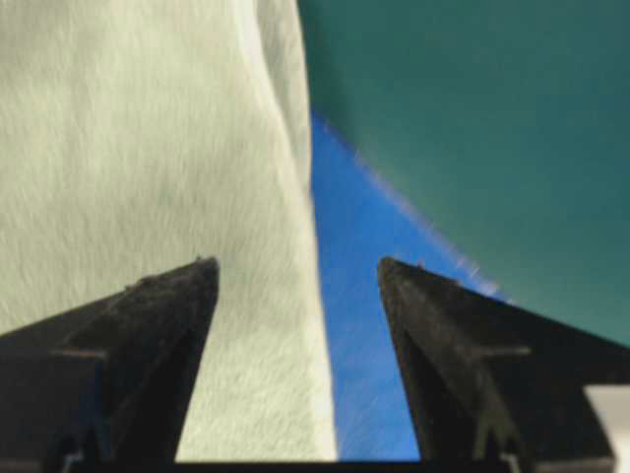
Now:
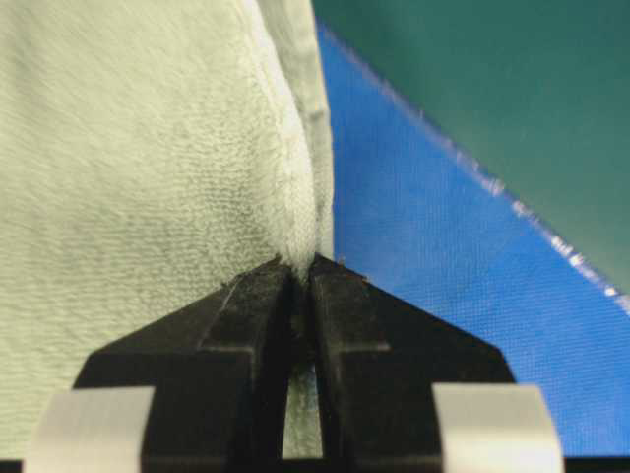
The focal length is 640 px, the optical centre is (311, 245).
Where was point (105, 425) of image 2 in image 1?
moved
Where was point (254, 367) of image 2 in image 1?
on the gripper
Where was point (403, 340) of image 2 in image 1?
on the gripper
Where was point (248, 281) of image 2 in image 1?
on the gripper
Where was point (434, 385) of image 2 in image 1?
on the gripper
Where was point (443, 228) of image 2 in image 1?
hidden
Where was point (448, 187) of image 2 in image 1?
hidden
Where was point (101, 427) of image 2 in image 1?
moved
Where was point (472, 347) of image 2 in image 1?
on the gripper
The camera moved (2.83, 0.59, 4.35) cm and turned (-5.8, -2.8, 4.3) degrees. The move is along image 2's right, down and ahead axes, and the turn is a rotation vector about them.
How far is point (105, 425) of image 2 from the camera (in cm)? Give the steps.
Same point in image 1: it moved, so can't triangulate
Depth ≈ 7.7 cm
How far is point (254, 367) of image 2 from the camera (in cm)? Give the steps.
Same point in image 1: it moves with the camera, so can't triangulate
Depth ≈ 9.2 cm
